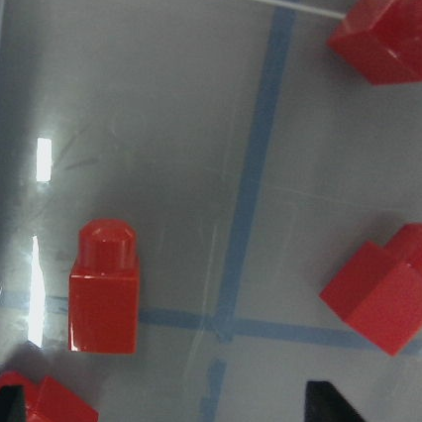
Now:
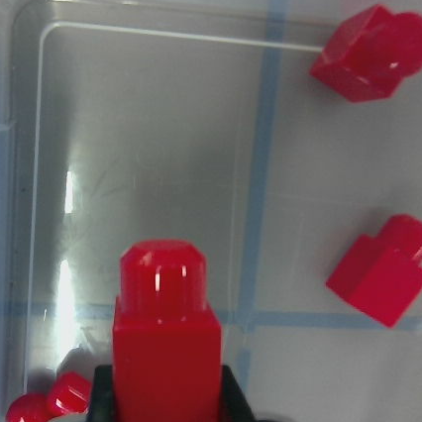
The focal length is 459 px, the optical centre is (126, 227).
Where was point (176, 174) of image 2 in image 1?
[157, 151]
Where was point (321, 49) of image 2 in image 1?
[343, 15]
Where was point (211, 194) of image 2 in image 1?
[195, 179]
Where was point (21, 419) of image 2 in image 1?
out of view
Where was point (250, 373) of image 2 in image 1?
[220, 389]
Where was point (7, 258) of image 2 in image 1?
out of view
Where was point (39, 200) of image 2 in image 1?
out of view
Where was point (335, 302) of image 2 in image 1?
[326, 317]
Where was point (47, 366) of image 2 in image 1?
out of view
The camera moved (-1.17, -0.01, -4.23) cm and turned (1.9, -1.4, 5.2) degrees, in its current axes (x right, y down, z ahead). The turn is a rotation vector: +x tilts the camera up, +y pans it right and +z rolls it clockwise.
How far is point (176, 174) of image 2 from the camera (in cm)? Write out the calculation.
In image 1: (157, 151)
Lens distortion: small
With the camera's turn undone = (157, 151) rotated by (-1.9, 1.4, -5.2) degrees = (162, 163)
Disparity in x = 162 - 176 = -14 px
Pixels from centre = 162 - 126 = 36 px
Depth = (focal length · move right - pixels from centre · move ahead) / disparity = (459 · (-1.17) - 36 · (-4.23)) / (-14) = (-537.03 - (-152.28)) / (-14) = -384.75 / (-14) = 27.5 cm
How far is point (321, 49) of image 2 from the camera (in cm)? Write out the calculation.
In image 1: (343, 15)
Lens distortion: small
With the camera's turn undone = (343, 15) rotated by (-1.9, 1.4, -5.2) degrees = (334, 12)
Disparity in y = 12 - 49 = -37 px
Pixels from centre = 12 - 227 = -215 px
Depth = (focal length · move down - pixels from centre · move ahead) / disparity = (459 · (-0.01) - (-215) · (-4.23)) / (-37) = (-4.59 - 909.45) / (-37) = -914.04 / (-37) = 24.7 cm
